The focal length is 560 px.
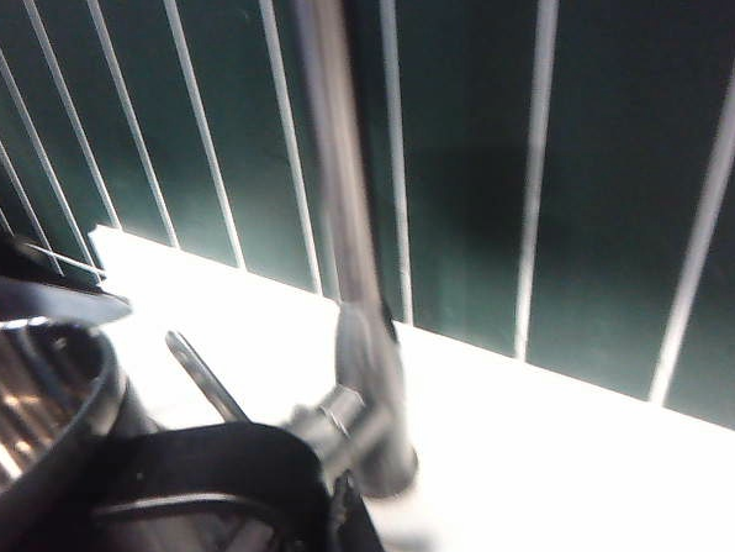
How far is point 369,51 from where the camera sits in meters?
0.29

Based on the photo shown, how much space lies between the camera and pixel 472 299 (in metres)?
0.34

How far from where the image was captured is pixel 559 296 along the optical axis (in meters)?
0.31

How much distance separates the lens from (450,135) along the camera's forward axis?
28.8cm

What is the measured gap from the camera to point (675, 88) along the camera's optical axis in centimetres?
22.4

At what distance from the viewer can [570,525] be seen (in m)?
0.32

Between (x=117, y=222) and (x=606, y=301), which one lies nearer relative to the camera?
(x=606, y=301)

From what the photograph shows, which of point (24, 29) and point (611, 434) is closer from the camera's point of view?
point (611, 434)

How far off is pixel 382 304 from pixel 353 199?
6.4 centimetres

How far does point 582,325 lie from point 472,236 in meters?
0.08

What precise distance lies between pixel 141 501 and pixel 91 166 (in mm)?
485

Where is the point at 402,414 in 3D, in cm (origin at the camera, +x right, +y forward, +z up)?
(2.0, 31.8, -7.8)

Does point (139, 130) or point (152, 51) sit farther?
point (139, 130)

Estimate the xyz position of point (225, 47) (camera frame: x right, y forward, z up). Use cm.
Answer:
(-8.6, 33.9, 13.7)

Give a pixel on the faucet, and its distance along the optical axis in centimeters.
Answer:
(358, 338), 27.8 centimeters

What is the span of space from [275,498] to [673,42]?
0.732ft

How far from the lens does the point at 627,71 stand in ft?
0.75

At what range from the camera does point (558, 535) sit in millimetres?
320
